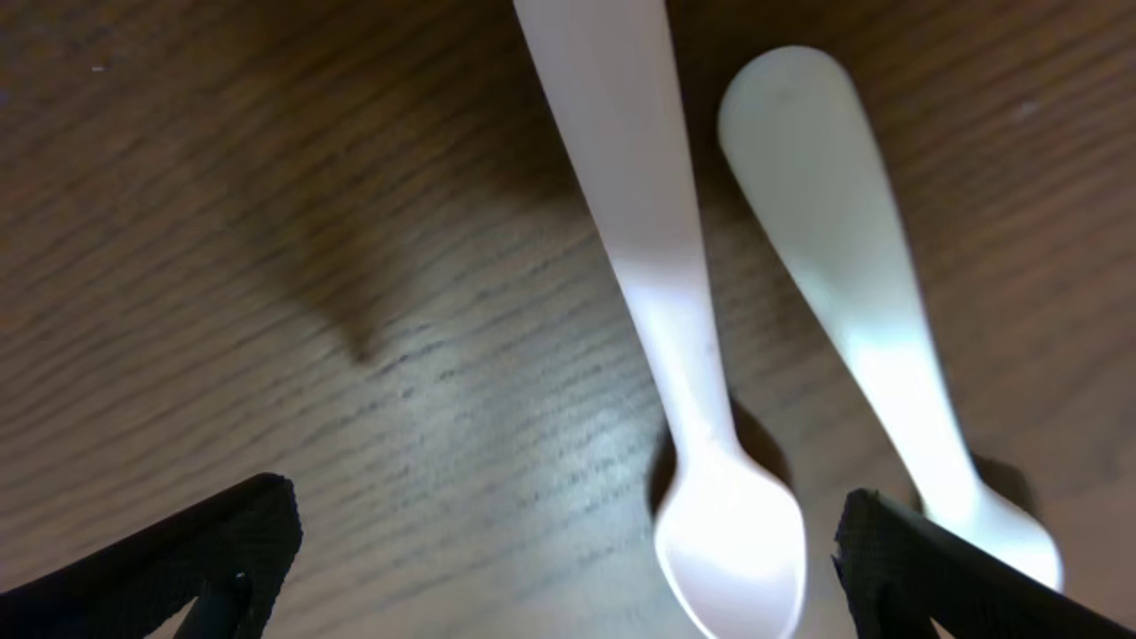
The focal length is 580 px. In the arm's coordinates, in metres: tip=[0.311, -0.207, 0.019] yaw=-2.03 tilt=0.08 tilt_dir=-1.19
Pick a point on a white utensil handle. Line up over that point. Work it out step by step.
White utensil handle: pixel (597, 38)
Where the gripper would land: (555, 425)
Gap right in the image ≈ 0.007 m
Gap up in the image ≈ 0.076 m
Image right, in the arm's axes = (cos(yaw), sin(yaw)) = (cos(-2.03), sin(-2.03)) = (-0.443, -0.896)
Image up, in the arm's axes = (-sin(yaw), cos(yaw)) = (0.896, -0.443)
Move = gap right · image right + gap up · image up = 0.007 · (-0.443, -0.896) + 0.076 · (0.896, -0.443) = (0.065, -0.040) m
Target = tip + move = (0.311, -0.207) + (0.065, -0.040) = (0.376, -0.247) m
Distance to move = √(0.065² + (-0.040)²) = 0.076 m
Lined up to begin with (within 0.02 m)? 0.076 ≥ 0.02, so no
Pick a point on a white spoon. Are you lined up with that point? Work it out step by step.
White spoon: pixel (794, 134)
Where the gripper would land: (555, 425)
Gap right in the image ≈ 0.041 m
Gap up in the image ≈ 0.061 m
Image right, in the arm's axes = (cos(yaw), sin(yaw)) = (cos(-2.03), sin(-2.03)) = (-0.443, -0.896)
Image up, in the arm's axes = (-sin(yaw), cos(yaw)) = (0.896, -0.443)
Move = gap right · image right + gap up · image up = 0.041 · (-0.443, -0.896) + 0.061 · (0.896, -0.443) = (0.036, -0.064) m
Target = tip + move = (0.311, -0.207) + (0.036, -0.064) = (0.347, -0.271) m
Distance to move = √(0.036² + (-0.064)²) = 0.073 m
Lined up (within 0.02 m)? 0.073 ≥ 0.02, so no
